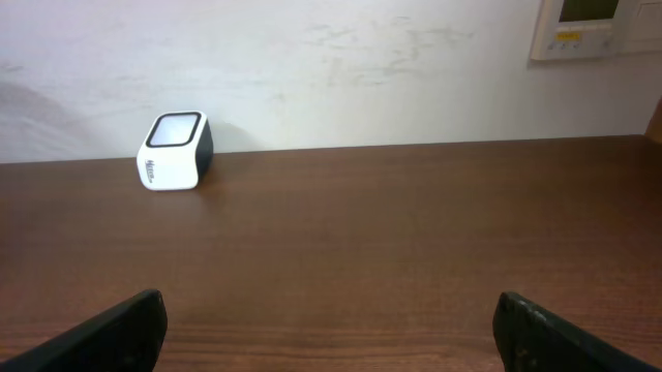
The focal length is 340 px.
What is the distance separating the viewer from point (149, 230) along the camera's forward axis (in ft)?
1.414

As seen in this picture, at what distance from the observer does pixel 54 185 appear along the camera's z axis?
1.846 feet

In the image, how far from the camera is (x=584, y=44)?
527mm

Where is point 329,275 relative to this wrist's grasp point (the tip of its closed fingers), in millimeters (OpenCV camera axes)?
(2, 58, 249)

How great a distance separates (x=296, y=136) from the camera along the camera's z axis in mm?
622

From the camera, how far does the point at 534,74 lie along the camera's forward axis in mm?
555

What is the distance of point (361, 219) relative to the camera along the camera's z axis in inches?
16.74

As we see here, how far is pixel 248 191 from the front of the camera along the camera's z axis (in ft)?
1.662

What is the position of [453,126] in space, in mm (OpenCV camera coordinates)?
(226, -105, 604)

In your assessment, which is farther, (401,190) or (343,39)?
(343,39)

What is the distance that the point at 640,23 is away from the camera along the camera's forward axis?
51.1 cm

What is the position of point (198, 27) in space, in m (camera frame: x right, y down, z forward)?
(-0.207, -0.251, 0.531)

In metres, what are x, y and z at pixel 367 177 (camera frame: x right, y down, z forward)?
(0.062, -0.012, 0.526)

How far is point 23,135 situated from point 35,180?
0.120 meters

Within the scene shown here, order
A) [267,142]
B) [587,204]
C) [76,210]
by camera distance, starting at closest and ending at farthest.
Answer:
[587,204] < [76,210] < [267,142]

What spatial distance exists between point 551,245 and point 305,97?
16.55 inches

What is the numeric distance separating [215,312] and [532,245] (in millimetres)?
337

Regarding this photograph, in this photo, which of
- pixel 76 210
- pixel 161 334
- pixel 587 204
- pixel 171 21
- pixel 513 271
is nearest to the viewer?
pixel 161 334

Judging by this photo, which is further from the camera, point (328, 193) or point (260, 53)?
point (260, 53)

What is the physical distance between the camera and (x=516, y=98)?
57.6 centimetres

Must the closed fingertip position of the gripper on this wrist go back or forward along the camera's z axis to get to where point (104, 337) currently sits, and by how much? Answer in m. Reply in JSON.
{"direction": "back", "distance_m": 0.024}

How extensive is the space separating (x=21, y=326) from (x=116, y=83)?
41.9 cm

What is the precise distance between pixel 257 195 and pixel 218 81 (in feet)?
0.743

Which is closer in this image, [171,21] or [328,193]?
[328,193]

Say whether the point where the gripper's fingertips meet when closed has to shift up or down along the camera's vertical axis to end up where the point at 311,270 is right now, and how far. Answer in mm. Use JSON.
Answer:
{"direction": "down", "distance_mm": 55}

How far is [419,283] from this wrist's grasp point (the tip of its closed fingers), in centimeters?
25.7

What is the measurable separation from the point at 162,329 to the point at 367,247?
29.9 centimetres
